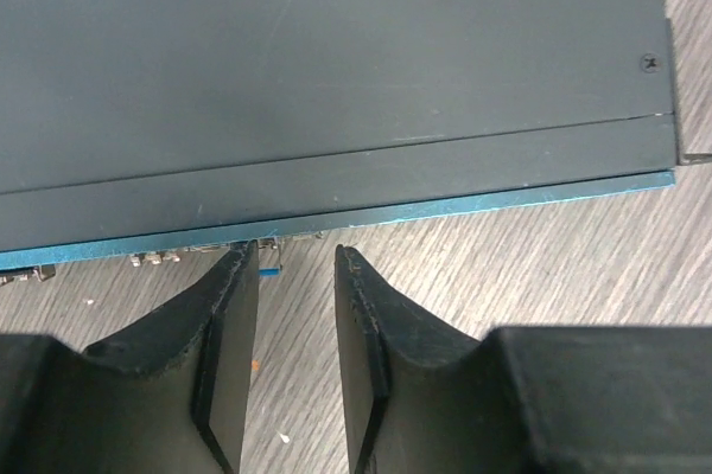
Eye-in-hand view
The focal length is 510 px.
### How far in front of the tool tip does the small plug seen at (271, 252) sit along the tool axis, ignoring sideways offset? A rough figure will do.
~2 centimetres

